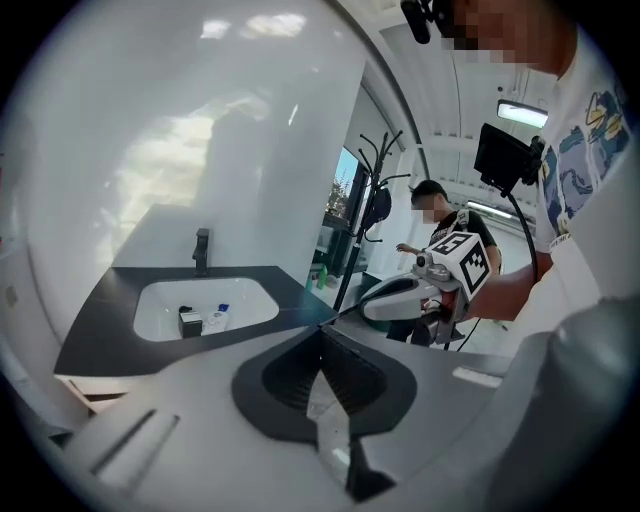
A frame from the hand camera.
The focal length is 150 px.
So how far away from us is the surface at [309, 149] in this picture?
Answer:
approximately 74.8 cm
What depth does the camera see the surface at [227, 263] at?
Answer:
approximately 65.4 cm
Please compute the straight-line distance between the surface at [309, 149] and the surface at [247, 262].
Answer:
approximately 70.7 cm
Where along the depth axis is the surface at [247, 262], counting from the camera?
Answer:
approximately 72.9 cm
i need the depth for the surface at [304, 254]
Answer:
approximately 100.4 cm
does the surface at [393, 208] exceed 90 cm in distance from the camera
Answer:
yes
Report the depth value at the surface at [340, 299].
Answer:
approximately 103.6 cm
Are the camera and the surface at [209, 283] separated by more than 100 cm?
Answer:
no
